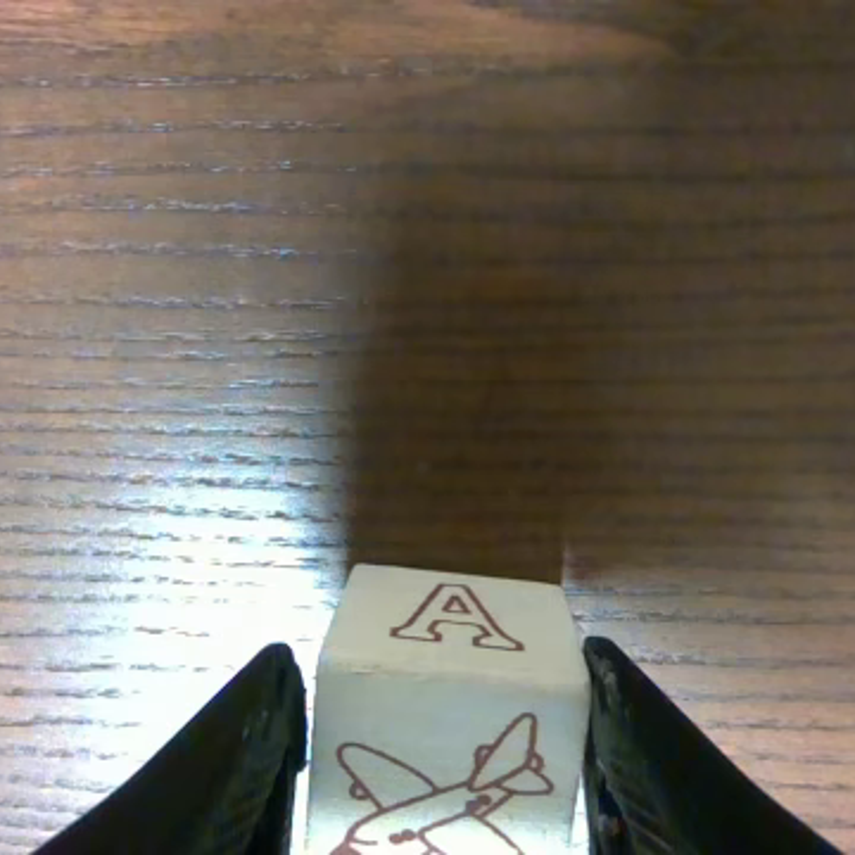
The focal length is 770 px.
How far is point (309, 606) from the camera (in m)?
0.11
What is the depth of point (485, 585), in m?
0.10
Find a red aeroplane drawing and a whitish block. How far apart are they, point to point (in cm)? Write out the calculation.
Red aeroplane drawing: at (428, 820), depth ≈ 8.3 cm
Whitish block: at (450, 673), depth ≈ 8.2 cm
Offset in the image plane ≈ 1.7 cm
Depth offset = 8.3 - 8.2 = 0.1 cm
Distance = √(offset in the image plane² + depth offset²) = √(1.7² + 0.1²) = 1.7 cm
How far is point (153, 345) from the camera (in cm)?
10.8
